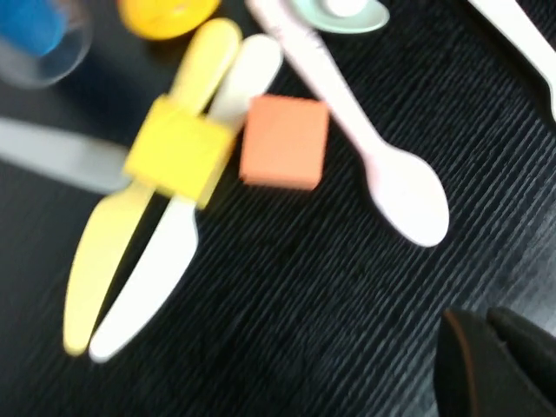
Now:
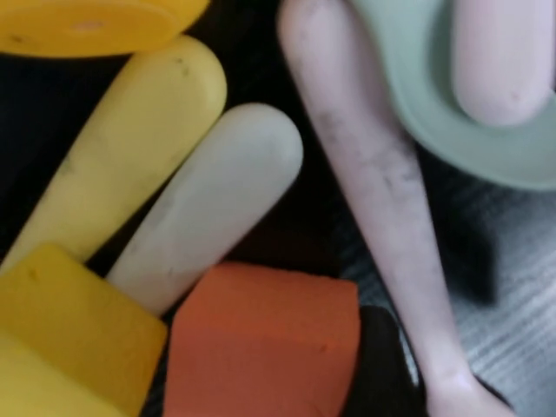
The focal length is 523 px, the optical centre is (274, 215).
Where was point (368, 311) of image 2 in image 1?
on the gripper
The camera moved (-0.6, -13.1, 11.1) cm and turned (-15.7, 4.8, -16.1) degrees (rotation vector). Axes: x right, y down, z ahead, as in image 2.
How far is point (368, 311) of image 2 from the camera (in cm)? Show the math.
In image 1: it moves with the camera, so can't triangulate
Depth by eye ≈ 10.7 cm
